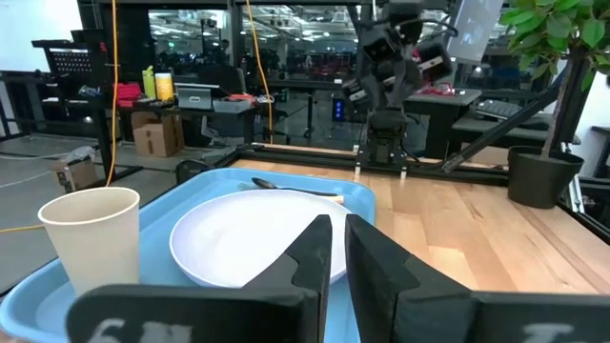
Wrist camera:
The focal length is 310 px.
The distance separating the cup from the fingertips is 27 cm.
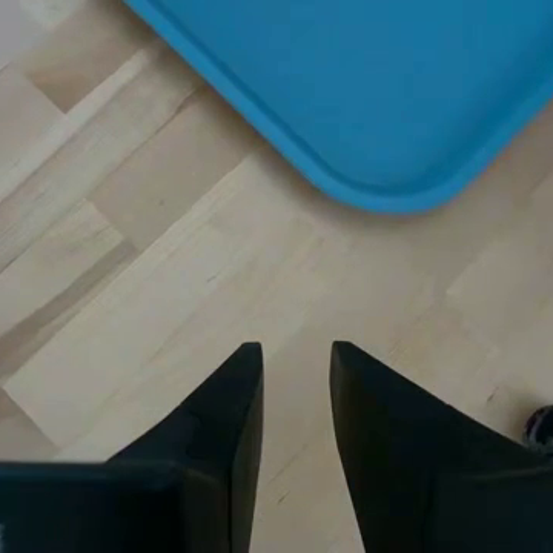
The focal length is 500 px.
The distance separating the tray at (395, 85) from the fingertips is 26 cm.
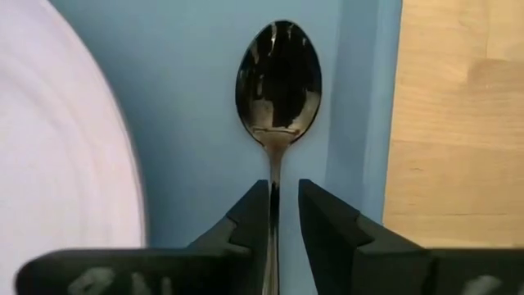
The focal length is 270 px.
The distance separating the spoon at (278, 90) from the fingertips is 5 cm.
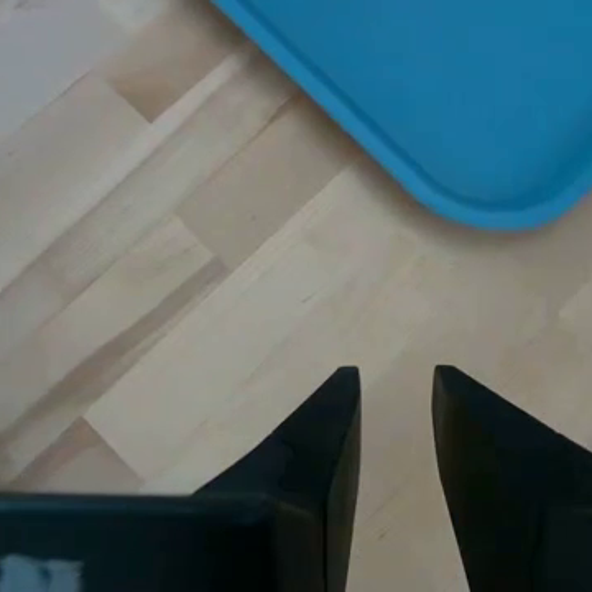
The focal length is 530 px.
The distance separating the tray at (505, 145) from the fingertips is 24 cm.
